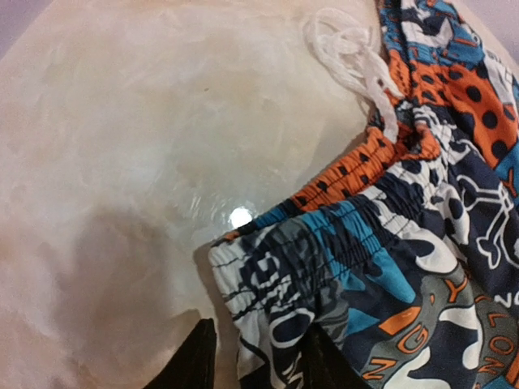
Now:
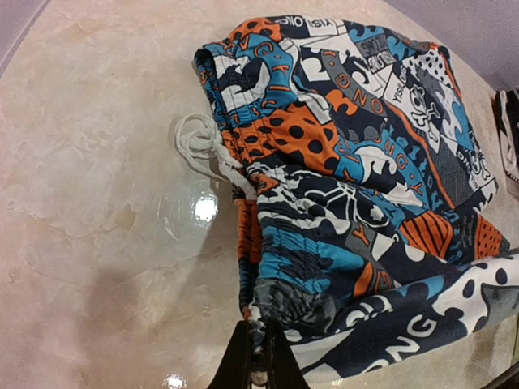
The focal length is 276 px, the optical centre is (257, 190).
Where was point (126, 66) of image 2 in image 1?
[233, 78]
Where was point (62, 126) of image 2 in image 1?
[95, 171]
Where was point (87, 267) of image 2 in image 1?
out of view
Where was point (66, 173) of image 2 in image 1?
[94, 271]
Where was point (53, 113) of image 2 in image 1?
[80, 139]
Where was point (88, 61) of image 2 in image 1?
[164, 51]
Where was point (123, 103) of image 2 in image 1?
[222, 153]
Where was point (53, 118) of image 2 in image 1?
[80, 151]
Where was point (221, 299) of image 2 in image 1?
out of view
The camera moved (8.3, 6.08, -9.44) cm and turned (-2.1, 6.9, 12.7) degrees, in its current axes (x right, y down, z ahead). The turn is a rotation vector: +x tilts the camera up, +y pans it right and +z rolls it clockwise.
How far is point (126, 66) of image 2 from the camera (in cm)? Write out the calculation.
In image 1: (233, 78)
Lens distortion: too large to triangulate
Depth ≈ 22.2 cm
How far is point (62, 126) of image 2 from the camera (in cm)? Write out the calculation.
In image 1: (95, 171)
Lens distortion: too large to triangulate
Depth ≈ 19.3 cm
